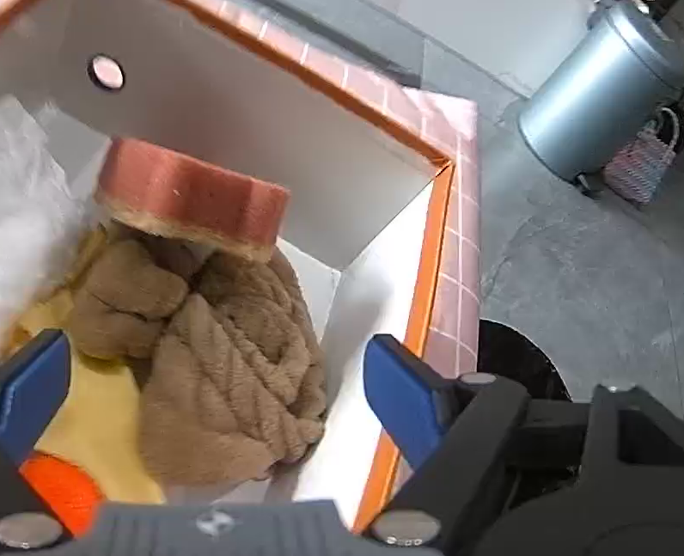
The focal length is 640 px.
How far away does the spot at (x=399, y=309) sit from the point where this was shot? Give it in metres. about 0.282m
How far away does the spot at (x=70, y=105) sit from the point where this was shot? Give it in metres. about 0.327m
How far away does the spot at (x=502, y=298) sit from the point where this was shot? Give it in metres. about 1.146m
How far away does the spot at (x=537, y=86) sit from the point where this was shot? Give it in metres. about 1.514m
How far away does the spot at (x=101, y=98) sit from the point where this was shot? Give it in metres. about 0.322m
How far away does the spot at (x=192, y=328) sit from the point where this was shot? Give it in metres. about 0.252m
